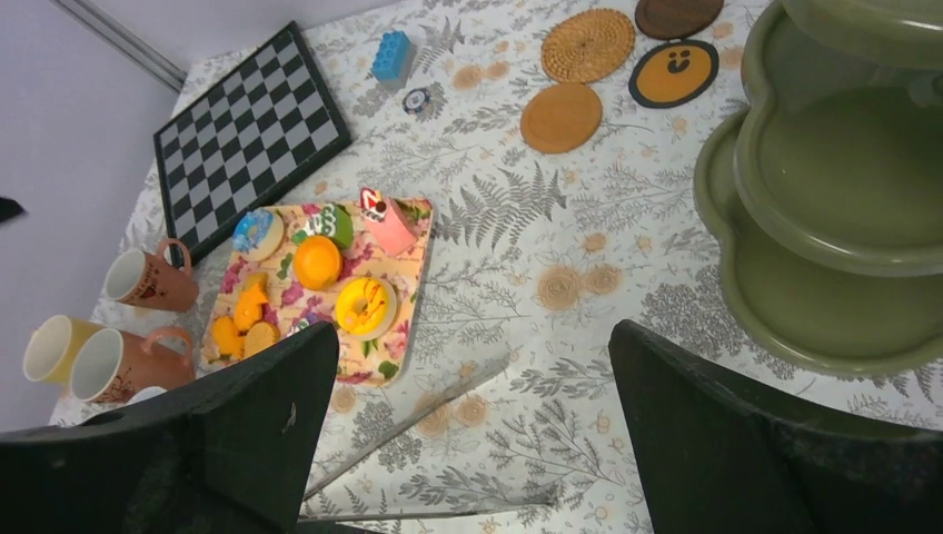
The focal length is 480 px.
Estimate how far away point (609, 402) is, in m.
0.40
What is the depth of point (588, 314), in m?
0.44
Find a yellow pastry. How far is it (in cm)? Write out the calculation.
Position in the image: (365, 308)
Edge pixels: (347, 331), (386, 281)
Size in pixels = sqrt((386 - 347)^2 + (331 - 281)^2) = 63 px
Real size: about 6.5 cm
Distance = focal length * real size / size in pixels = 480 * 6.5 / 63 = 49.5 cm
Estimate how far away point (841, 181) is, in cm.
26.5
